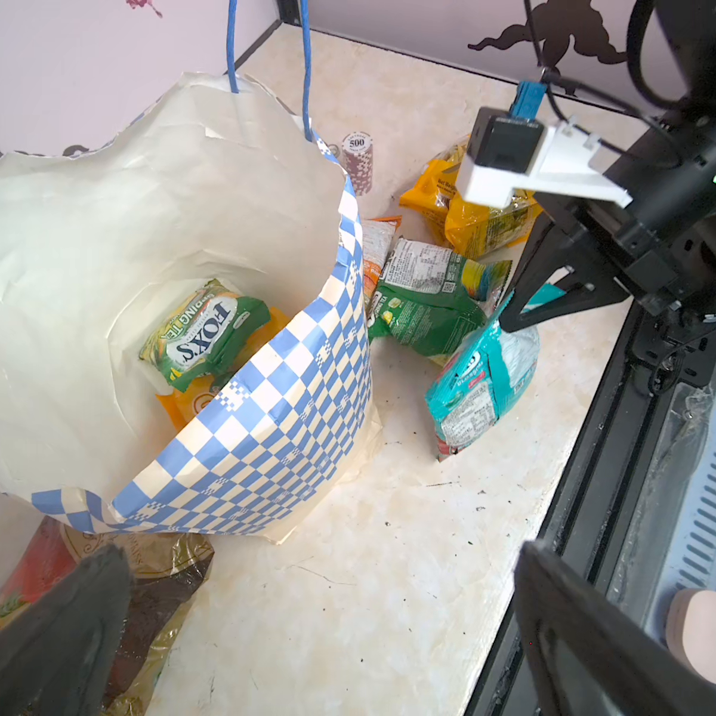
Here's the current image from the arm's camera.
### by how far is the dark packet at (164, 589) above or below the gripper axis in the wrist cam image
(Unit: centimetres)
24.0 centimetres down

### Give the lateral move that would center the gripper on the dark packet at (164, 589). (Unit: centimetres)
12.7 centimetres left

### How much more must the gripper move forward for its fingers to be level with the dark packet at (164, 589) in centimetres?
15.3 centimetres

